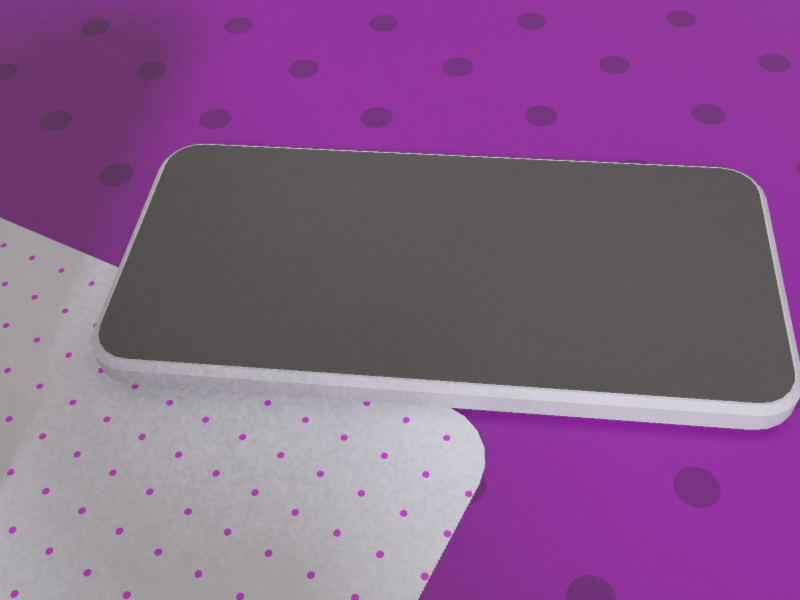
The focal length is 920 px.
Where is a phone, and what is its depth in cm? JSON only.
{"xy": [457, 285], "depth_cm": 20.1}
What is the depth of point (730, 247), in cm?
20.5
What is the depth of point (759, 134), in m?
0.24
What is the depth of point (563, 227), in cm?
21.1
